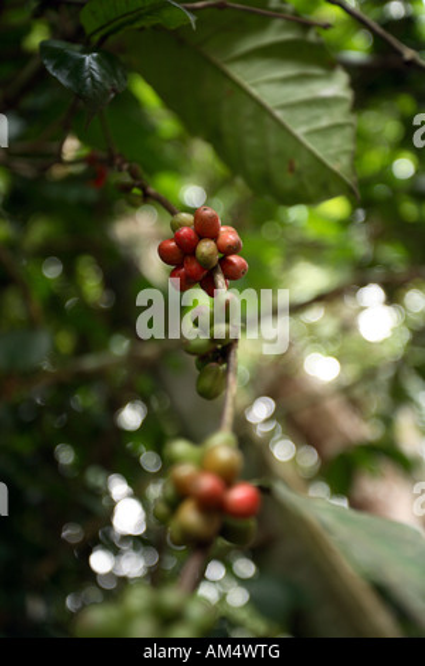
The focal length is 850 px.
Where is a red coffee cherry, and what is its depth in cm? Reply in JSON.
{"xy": [208, 490], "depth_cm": 25.4}
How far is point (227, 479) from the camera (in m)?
0.261
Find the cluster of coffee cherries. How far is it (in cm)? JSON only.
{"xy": [207, 493], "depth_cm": 25.4}
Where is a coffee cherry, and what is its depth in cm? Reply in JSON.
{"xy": [196, 522], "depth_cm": 25.4}
